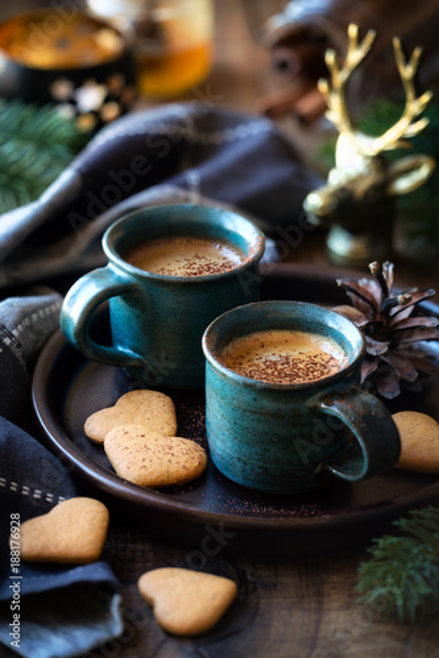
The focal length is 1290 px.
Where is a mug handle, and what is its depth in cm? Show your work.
Pixel: (86, 309)
Opposite edges: (91, 271), (102, 362)
Size in pixels = √((102 - 91)² + (362 - 271)²) = 92 px
True size ≈ 4.7 cm
Distance from the camera = focal length · true size / size in pixels = 1290 · 4.7 / 92 = 65.9 cm
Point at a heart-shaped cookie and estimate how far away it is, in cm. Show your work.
Pixel: (153, 457)
Opposite edges: (104, 446), (204, 467)
Size in pixels = √((204 - 104)² + (467 - 446)²) = 102 px
True size ≈ 5.0 cm
Distance from the camera = focal length · true size / size in pixels = 1290 · 5.0 / 102 = 63.2 cm
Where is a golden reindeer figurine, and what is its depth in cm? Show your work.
Pixel: (367, 163)
Opposite edges: (353, 266), (375, 34)
Size in pixels = √((375 - 353)² + (266 - 34)²) = 233 px
True size ≈ 15.1 cm
Distance from the camera = focal length · true size / size in pixels = 1290 · 15.1 / 233 = 83.6 cm
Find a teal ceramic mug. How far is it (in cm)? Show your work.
Pixel: (164, 299)
Opposite edges: (92, 359), (243, 217)
Size in pixels = √((243 - 92)² + (359 - 217)²) = 207 px
True size ≈ 10.8 cm
Distance from the camera = focal length · true size / size in pixels = 1290 · 10.8 / 207 = 67.3 cm
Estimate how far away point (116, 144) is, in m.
0.872
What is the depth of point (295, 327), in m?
0.658
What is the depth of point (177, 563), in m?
0.611
